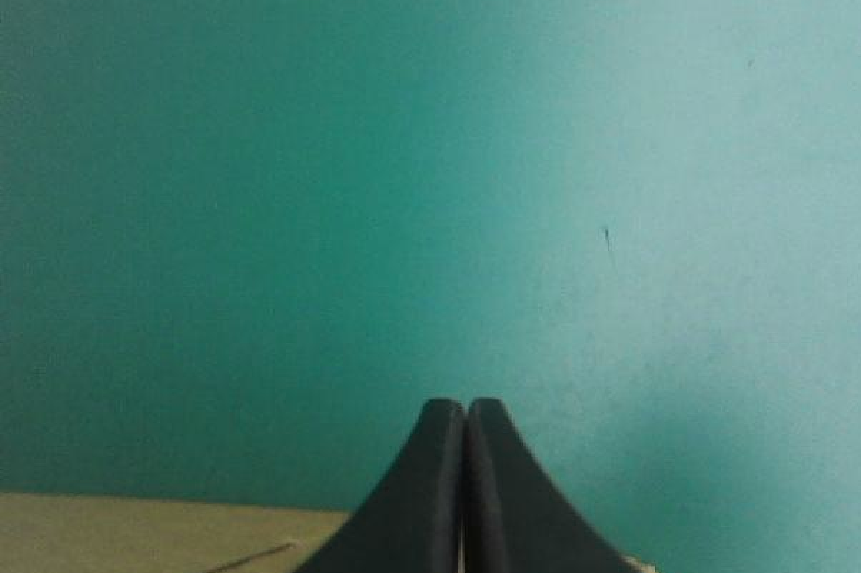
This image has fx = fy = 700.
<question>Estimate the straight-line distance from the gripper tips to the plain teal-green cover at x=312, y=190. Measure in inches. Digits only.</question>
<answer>9.1</answer>
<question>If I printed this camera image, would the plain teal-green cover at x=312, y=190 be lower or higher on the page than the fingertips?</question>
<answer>higher</answer>
